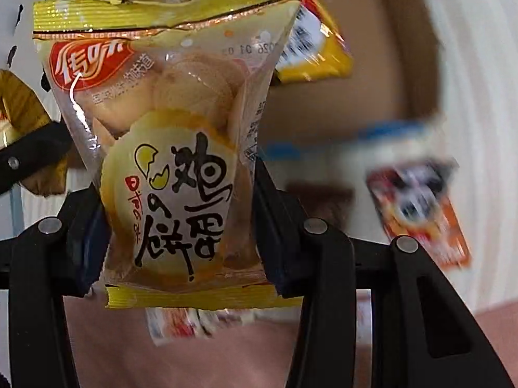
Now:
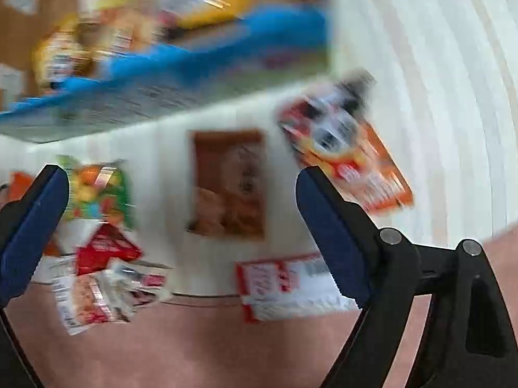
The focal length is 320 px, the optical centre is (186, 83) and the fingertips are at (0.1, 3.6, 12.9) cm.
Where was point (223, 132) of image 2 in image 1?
[317, 185]
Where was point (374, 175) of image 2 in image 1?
[442, 245]
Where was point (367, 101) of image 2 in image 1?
[449, 184]
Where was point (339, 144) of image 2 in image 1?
[418, 216]
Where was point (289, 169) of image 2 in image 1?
[372, 227]
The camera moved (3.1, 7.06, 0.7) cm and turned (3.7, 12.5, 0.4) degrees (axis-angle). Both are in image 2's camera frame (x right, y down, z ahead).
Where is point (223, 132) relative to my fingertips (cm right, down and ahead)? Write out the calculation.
Same point in image 1: (317, 185)
Lens distortion: too large to triangulate
Depth by eye ≈ 28.1 cm
Right of the camera = (x - centre x) · depth / focal length = (223 - 186) · 28.1 / 320 = 3.2 cm
Down from the camera = (y - centre y) · depth / focal length = (132 - 83) · 28.1 / 320 = 4.3 cm
From the fingertips = (right, down, depth) - fingertips = (3.2, 4.3, 28.1) - (0.1, 3.6, 12.9) = (3.1, 0.7, 15.2) cm
Is that point where the fingertips would close? no
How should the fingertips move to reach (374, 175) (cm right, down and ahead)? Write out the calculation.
Same point in image 1: (442, 245)
Lens distortion: too large to triangulate
Depth by eye ≈ 21.5 cm
Right of the camera ≈ 15.0 cm
Down from the camera ≈ 7.3 cm
From the fingertips = (right, down, depth) - fingertips = (15.0, 7.3, 21.5) - (0.1, 3.6, 12.9) = (14.9, 3.7, 8.6) cm
Is that point where the fingertips would close? no
